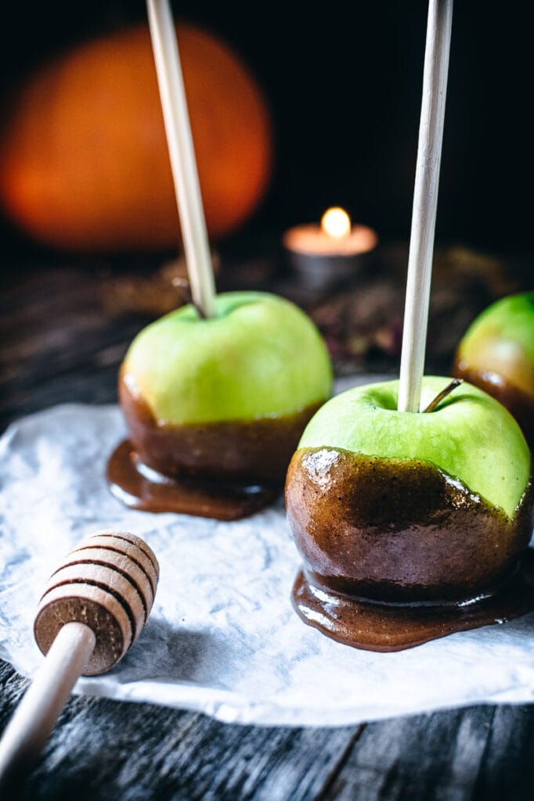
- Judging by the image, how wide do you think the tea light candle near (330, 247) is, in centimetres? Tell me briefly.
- The real width of the tea light candle near (330, 247) is roughly 4.2 centimetres.
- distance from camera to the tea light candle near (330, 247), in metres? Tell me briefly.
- The tea light candle near (330, 247) has a depth from the camera of 0.586 metres.
